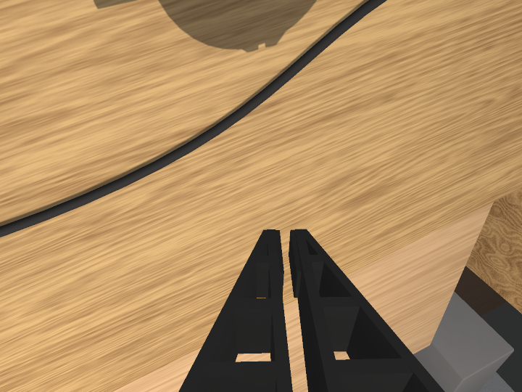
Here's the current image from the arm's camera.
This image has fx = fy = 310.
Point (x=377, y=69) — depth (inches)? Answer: around 8.5 in
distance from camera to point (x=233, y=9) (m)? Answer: around 0.162 m
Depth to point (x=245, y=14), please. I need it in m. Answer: around 0.166 m
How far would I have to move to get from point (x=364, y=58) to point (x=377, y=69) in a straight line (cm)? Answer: around 1.6 cm
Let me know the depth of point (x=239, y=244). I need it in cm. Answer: around 26.7 cm
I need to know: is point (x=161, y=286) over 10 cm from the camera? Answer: yes
